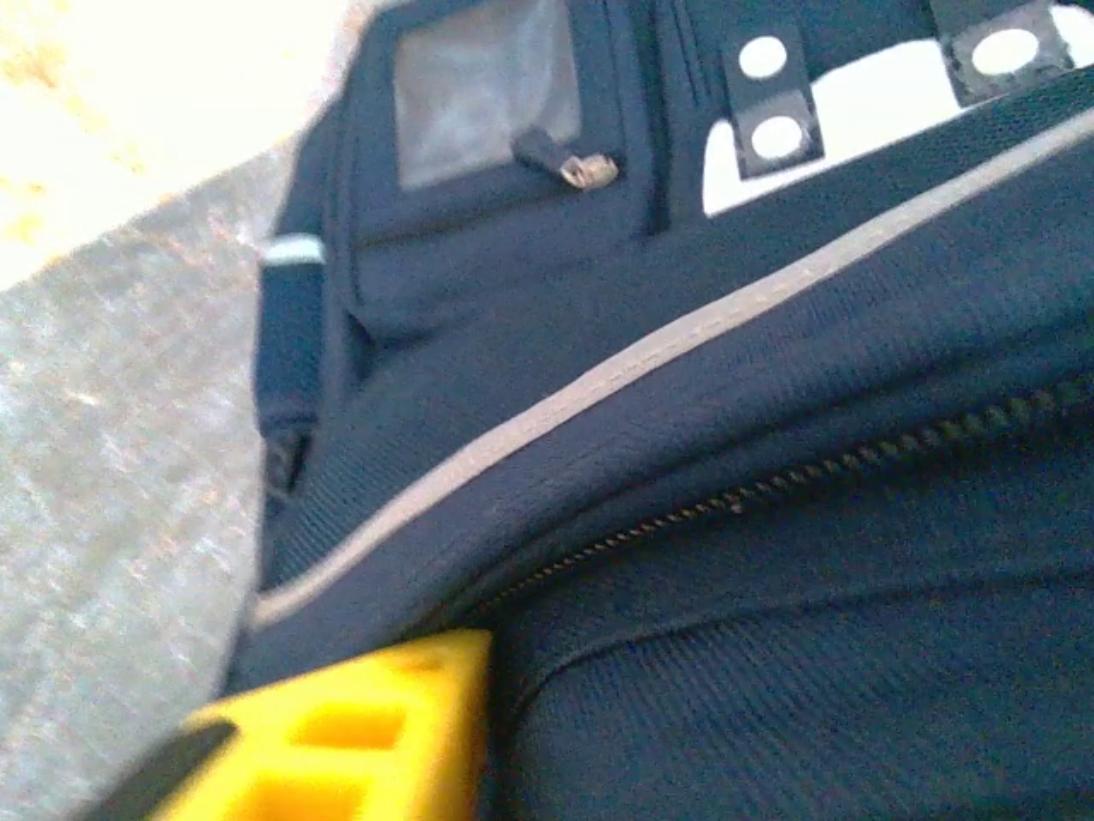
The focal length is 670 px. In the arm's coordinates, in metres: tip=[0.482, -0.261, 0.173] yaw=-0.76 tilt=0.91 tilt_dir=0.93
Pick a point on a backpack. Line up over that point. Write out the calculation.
Backpack: at (742, 466)
Spot straight below the gripper: (547, 661)
Offset right in the picture ≈ 0.026 m
Offset up in the picture ≈ 0.018 m
Picture right, in the arm's axes = (cos(yaw), sin(yaw)) = (cos(-0.76), sin(-0.76)) = (0.725, -0.689)
Picture up, in the arm's axes = (-sin(yaw), cos(yaw)) = (0.689, 0.725)
Move = offset right · picture right + offset up · picture up = 0.026 · (0.725, -0.689) + 0.018 · (0.689, 0.725) = (0.031, -0.005) m
Goal = tip + move = (0.482, -0.261) + (0.031, -0.005) = (0.513, -0.266) m
Length of the move = √(0.031² + (-0.005)²) = 0.031 m
Lined up already (within 0.02 m)? 0.031 ≥ 0.02, so no
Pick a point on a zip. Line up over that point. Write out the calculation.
Zip: at (1023, 411)
Spot straight below the gripper: (547, 661)
Offset right in the picture ≈ 0.055 m
Offset up in the picture ≈ 0.021 m
Picture right, in the arm's axes = (cos(yaw), sin(yaw)) = (cos(-0.76), sin(-0.76)) = (0.725, -0.689)
Picture up, in the arm's axes = (-sin(yaw), cos(yaw)) = (0.689, 0.725)
Move = offset right · picture right + offset up · picture up = 0.055 · (0.725, -0.689) + 0.021 · (0.689, 0.725) = (0.054, -0.023) m
Goal = tip + move = (0.482, -0.261) + (0.054, -0.023) = (0.536, -0.284) m
Length of the move = √(0.054² + (-0.023)²) = 0.059 m
Lined up already (within 0.02 m)? 0.059 ≥ 0.02, so no
